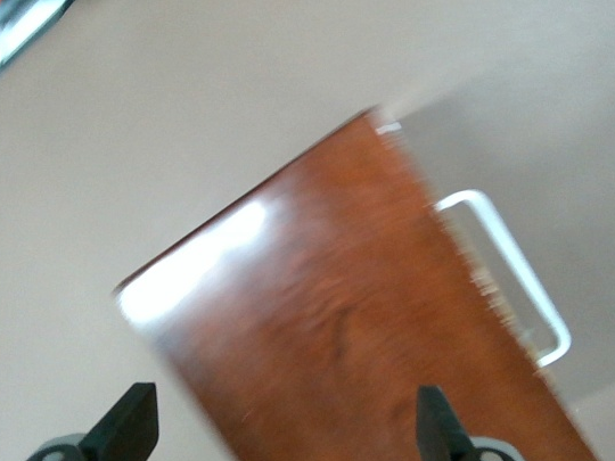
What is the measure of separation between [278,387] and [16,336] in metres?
0.51

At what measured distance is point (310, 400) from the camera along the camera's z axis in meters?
0.35

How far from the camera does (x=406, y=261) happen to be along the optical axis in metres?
0.32

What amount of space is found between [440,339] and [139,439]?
245 millimetres

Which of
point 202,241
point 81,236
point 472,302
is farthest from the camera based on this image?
point 81,236

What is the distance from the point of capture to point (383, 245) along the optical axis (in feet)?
1.07

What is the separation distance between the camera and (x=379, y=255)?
327 mm

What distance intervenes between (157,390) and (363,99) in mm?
482

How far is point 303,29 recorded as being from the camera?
51.8 centimetres

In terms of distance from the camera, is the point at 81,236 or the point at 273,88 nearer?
the point at 273,88

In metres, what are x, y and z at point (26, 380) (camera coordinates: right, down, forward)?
(-0.421, 0.226, 0.658)

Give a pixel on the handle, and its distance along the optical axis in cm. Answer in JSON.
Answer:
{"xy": [521, 264], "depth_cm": 51.1}

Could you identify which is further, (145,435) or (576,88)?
(576,88)

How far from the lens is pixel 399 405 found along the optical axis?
33.8 centimetres

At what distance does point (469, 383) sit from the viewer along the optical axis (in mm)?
327

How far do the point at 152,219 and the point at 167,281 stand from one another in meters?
0.25

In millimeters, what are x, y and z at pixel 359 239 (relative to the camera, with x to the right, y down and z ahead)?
(39, 7, 328)

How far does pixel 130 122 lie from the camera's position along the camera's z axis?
0.57 metres
